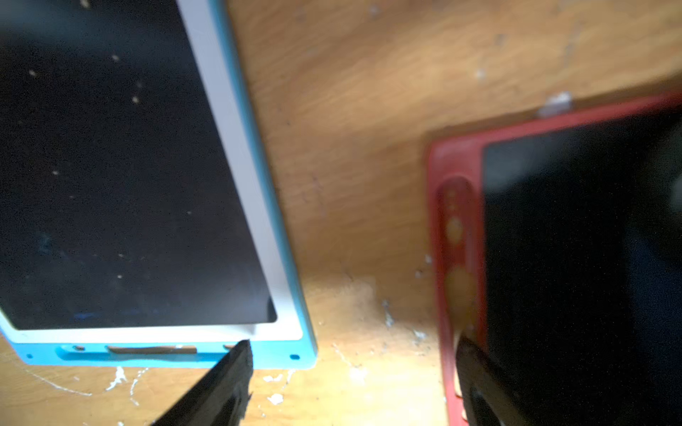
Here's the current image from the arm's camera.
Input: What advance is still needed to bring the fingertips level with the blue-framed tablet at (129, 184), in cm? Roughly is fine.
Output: Roughly 2 cm.
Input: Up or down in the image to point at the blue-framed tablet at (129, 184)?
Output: Up.
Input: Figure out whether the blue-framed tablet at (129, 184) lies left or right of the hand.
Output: Left.
